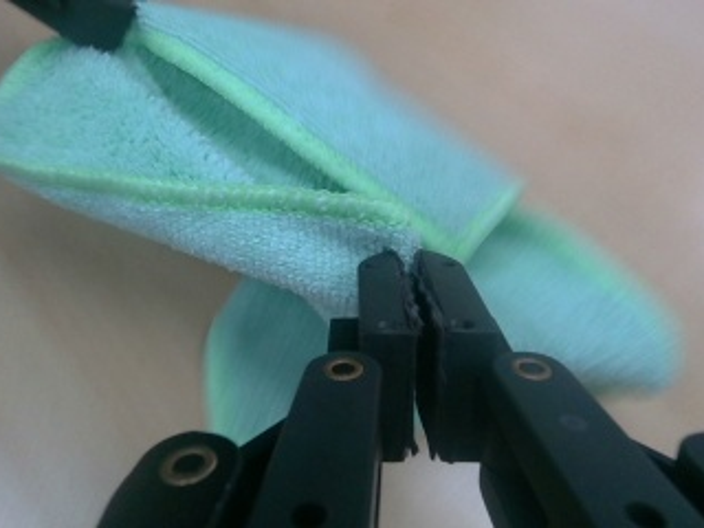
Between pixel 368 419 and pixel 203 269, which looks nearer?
pixel 368 419

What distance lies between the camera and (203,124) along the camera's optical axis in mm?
139

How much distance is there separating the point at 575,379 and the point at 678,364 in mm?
130

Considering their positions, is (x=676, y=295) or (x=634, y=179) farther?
(x=634, y=179)

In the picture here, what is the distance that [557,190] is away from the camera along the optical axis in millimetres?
202

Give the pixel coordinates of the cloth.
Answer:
[262,188]

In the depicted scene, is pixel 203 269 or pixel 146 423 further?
pixel 203 269

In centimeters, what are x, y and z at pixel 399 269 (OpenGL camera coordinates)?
(1.0, -0.1, -9.9)

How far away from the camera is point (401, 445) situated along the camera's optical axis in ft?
0.25

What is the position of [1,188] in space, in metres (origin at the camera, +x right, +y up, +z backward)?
(-0.154, 0.033, -0.211)

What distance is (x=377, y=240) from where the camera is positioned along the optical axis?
11.2 cm

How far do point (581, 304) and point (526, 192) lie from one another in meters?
0.06

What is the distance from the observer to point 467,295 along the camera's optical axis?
8.6 centimetres

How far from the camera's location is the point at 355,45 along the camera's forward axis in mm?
251

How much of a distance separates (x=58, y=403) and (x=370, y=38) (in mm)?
219

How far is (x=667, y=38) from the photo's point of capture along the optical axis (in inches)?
9.78

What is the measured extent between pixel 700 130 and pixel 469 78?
0.360 feet

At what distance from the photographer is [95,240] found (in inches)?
7.73
